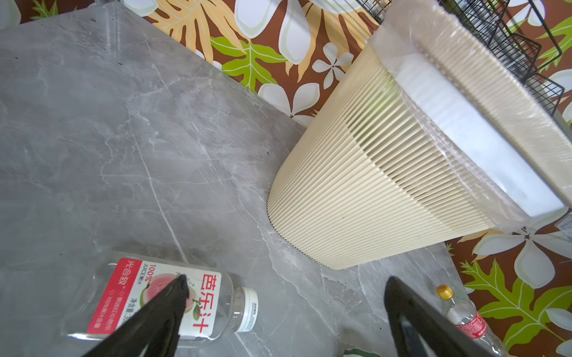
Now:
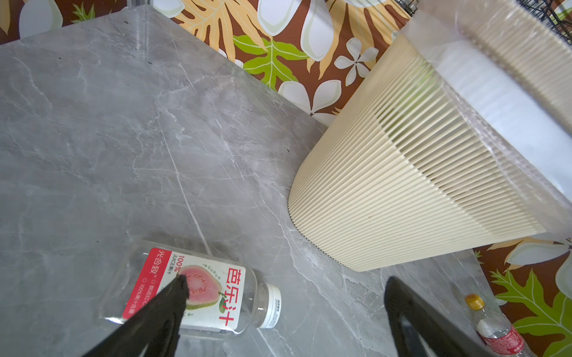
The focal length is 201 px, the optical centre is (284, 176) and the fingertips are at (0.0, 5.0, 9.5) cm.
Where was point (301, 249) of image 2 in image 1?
[281, 250]
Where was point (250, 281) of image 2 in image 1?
[227, 286]
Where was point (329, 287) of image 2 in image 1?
[308, 287]
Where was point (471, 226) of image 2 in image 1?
[433, 223]
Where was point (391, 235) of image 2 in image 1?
[364, 234]
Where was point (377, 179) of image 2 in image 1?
[349, 181]
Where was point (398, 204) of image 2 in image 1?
[369, 204]
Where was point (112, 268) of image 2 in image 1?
[76, 281]
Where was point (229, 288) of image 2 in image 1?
[203, 295]
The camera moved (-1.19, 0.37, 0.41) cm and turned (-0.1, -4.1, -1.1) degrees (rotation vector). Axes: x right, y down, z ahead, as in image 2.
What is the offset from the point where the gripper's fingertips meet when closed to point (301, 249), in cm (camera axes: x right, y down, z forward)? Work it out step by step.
Match in image 1: (281, 250)
Lens distortion: small
Without the rotation = (281, 250) rotated by (0.1, 4.1, 1.1) degrees = (294, 250)
Parallax in x = 294 − 301 = -7 px, too small to triangulate
Estimated depth ≈ 31.7 cm
Right of the camera ≈ 2.7 cm
Down from the camera ≈ 10.8 cm
From the fingertips = (right, down, depth) − fingertips = (2.7, 10.8, 31.7) − (0.0, 5.0, 9.5) = (2.7, 5.8, 22.2) cm
Would the fingertips close on that exact spot? no
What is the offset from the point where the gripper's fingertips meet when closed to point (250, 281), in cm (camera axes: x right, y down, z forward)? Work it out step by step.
Match in image 1: (227, 286)
Lens distortion: small
Without the rotation = (227, 286) rotated by (0.1, 4.1, 1.1) degrees = (240, 283)
Parallax in x = 240 − 250 = -10 px
Pixels from centre = 240 − 284 = -44 px
Depth = (focal length × move right − pixels from centre × move ahead) ÷ parallax = (201 × (-1.19) − (-44) × 0.41) ÷ (-10) = (-239.19 − (-18.04)) ÷ (-10) = -221.15 ÷ (-10) = 22.1 cm
Right of the camera ≈ -3.7 cm
Down from the camera ≈ 10.9 cm
From the fingertips = (right, down, depth) − fingertips = (-3.7, 10.9, 22.1) − (0.0, 5.0, 9.5) = (-3.7, 5.9, 12.6) cm
Would the fingertips close on that exact spot? no
